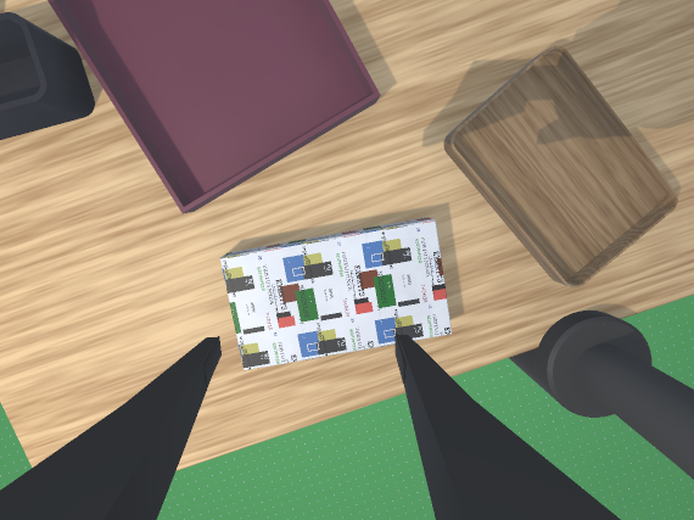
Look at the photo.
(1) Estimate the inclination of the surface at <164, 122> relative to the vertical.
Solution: 90 degrees
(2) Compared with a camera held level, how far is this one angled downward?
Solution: 79 degrees
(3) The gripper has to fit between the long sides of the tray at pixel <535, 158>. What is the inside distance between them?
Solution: 4.3 inches
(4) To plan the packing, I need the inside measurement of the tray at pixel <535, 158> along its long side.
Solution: 6.4 inches
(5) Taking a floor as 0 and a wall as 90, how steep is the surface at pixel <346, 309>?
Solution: 0 degrees
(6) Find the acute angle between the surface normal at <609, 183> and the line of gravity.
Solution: 0 degrees
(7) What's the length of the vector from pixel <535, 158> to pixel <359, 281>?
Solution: 7.0 inches
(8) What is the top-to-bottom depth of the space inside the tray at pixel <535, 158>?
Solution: 0.6 inches
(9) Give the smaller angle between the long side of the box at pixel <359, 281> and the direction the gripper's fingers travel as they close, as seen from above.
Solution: 9 degrees
